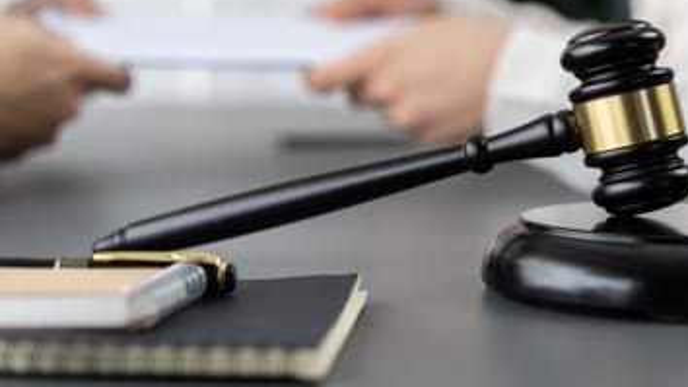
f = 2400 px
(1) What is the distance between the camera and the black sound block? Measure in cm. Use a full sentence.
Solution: From the lens, the black sound block is about 78.5 cm away.
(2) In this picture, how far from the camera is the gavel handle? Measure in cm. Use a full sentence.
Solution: From where the picture was taken, the gavel handle is about 83.2 cm away.
